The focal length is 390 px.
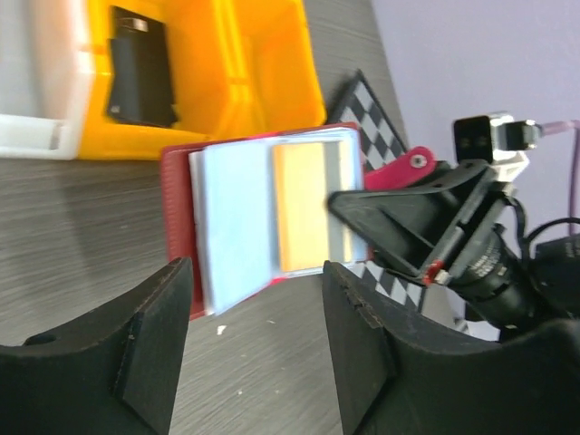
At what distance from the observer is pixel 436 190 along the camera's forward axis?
0.280 meters

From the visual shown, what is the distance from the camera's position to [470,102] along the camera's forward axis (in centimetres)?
69.6

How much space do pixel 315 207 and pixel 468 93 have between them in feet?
1.832

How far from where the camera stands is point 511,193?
11.22 inches

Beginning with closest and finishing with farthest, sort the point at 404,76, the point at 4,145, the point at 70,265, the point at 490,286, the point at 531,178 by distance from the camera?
1. the point at 4,145
2. the point at 70,265
3. the point at 490,286
4. the point at 531,178
5. the point at 404,76

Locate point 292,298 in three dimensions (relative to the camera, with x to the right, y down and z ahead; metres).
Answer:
(0.002, 0.092, 0.443)

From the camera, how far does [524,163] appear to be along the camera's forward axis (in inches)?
12.56

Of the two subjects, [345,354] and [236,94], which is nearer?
[345,354]

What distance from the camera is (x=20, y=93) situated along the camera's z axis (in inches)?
10.67

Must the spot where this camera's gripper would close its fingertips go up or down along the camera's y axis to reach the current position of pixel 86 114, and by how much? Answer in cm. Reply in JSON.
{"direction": "up", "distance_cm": 8.7}

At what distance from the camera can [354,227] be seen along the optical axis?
0.889ft

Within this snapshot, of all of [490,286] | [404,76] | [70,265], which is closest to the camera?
[70,265]

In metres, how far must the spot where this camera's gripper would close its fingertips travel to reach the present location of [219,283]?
0.071

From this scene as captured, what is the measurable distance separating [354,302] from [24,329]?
0.824 ft

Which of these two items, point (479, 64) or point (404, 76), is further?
point (404, 76)

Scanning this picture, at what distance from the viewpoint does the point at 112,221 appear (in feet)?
1.007

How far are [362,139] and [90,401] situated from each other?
22.11 inches

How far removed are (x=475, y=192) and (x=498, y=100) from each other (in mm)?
474

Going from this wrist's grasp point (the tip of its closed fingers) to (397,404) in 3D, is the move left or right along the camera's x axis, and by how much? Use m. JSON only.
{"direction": "right", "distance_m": 0.032}

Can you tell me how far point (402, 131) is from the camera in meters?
0.750

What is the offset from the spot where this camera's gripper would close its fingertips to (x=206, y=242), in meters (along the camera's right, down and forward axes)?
(-0.031, -0.005, 0.058)

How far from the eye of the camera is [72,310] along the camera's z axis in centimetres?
27.3

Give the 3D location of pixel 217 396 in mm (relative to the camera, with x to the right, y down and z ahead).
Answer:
(-66, 162, 349)

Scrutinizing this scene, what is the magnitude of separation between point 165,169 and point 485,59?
65.8 centimetres

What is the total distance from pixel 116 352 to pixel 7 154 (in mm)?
232

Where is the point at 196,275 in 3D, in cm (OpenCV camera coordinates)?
(-5.1, 3.1, 21.0)

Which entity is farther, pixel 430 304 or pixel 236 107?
pixel 430 304
